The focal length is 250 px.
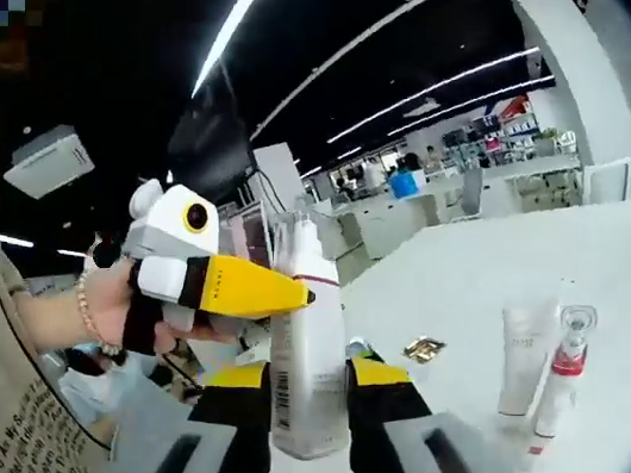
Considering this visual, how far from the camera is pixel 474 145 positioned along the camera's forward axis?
156.84 inches

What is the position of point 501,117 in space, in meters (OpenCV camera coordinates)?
(3.687, -2.424, 3.517)

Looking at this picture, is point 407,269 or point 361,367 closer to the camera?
point 361,367

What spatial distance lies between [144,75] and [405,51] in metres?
3.218

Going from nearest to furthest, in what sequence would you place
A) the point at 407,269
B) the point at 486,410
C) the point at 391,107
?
1. the point at 486,410
2. the point at 407,269
3. the point at 391,107

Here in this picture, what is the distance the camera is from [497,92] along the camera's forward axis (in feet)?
12.174

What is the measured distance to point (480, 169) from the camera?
66.44 inches

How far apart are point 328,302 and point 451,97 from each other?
616.6 cm

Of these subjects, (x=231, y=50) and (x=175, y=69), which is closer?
(x=175, y=69)

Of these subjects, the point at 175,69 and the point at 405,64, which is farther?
the point at 405,64

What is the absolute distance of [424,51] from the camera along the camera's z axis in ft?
8.762

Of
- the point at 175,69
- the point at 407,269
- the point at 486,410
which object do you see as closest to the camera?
the point at 486,410

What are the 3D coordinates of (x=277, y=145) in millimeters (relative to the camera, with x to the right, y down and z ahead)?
(-767, -1888, 4935)

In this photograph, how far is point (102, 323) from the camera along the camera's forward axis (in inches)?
5.49

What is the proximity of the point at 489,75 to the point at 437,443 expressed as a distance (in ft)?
19.509

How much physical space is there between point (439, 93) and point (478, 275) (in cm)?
540.7

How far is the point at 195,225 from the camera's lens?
187 millimetres

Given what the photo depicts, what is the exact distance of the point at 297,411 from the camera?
0.083 m

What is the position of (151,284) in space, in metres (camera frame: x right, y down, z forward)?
(-0.088, 0.025, 0.113)

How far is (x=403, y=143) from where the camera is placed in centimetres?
531.0

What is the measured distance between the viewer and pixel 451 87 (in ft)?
13.188

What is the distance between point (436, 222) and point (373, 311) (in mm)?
2680

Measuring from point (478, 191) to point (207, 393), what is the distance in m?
2.163
